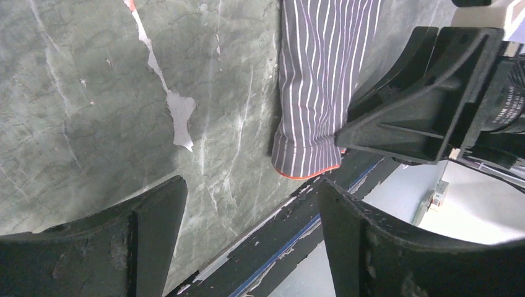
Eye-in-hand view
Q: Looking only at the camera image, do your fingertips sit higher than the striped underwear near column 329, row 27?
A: no
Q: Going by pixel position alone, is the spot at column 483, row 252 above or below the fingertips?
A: below
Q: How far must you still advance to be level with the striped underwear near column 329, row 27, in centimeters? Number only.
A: 10.2
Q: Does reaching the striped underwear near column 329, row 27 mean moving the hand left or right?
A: right
